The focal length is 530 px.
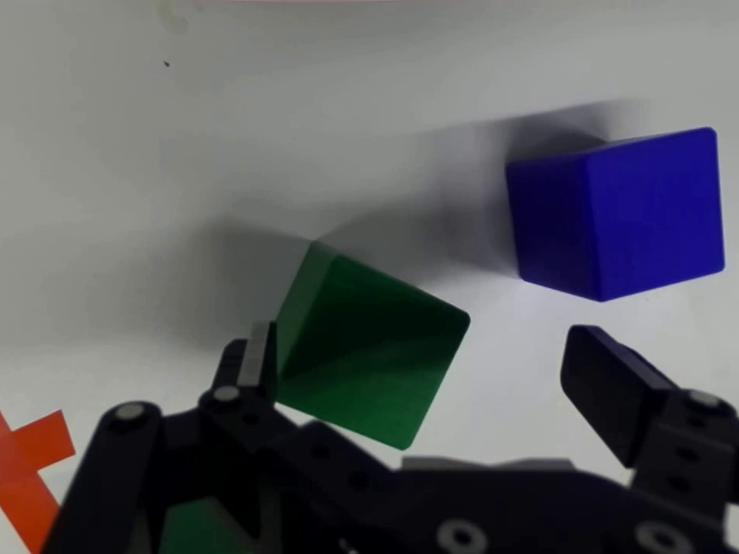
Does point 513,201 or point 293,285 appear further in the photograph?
point 513,201

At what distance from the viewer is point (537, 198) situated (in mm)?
203

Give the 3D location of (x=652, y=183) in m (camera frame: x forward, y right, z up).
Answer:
(0.181, 0.091, 0.030)

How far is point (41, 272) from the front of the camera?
179mm

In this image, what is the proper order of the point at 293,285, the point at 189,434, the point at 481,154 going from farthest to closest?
the point at 481,154, the point at 293,285, the point at 189,434

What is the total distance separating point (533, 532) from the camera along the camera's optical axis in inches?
3.01

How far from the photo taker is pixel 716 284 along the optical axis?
0.257m

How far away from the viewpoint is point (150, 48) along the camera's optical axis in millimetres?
179

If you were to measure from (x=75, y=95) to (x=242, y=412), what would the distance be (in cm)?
13.7

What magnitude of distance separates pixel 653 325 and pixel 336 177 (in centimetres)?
15.9

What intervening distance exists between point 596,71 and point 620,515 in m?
0.197

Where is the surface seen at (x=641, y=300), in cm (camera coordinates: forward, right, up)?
(24.8, 11.9, -1.0)

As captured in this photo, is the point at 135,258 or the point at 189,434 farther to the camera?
the point at 135,258

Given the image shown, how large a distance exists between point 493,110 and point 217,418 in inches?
6.57

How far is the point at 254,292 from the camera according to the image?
0.201 m

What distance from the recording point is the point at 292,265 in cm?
20.3

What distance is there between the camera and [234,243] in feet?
0.643

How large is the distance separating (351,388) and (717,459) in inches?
3.69

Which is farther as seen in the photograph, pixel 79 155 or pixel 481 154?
pixel 481 154

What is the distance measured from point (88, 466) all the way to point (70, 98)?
140 mm

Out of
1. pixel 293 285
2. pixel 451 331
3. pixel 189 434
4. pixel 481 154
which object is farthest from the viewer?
pixel 481 154

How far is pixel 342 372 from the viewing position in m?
0.162

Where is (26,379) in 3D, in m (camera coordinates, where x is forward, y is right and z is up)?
(0.182, -0.126, -0.038)
